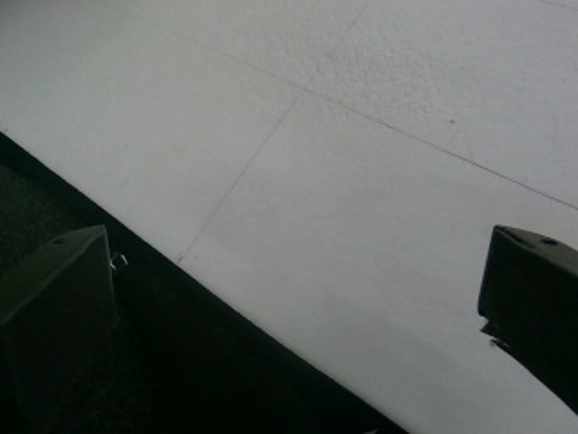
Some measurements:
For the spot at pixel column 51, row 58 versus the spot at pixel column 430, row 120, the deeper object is the spot at pixel column 51, row 58.
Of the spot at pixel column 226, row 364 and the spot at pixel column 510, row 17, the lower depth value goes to the spot at pixel column 226, row 364.
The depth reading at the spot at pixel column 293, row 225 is 18.1 cm.
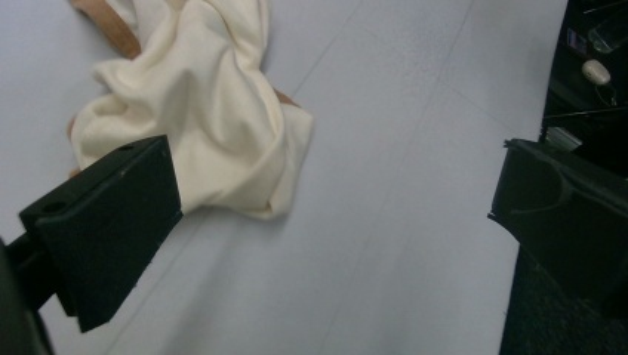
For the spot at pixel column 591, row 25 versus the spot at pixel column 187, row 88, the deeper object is the spot at pixel column 591, row 25.
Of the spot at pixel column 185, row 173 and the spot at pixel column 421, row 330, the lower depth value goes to the spot at pixel column 185, row 173.
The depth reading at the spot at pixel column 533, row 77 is 31.7 cm.
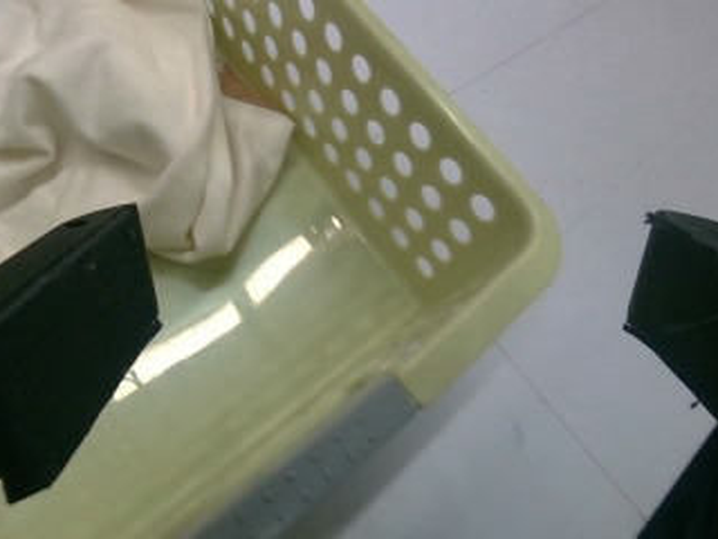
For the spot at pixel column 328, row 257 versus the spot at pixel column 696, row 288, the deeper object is the spot at pixel column 328, row 257.
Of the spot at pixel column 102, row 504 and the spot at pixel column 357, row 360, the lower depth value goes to the spot at pixel column 102, row 504.
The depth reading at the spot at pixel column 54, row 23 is 19.2 cm.
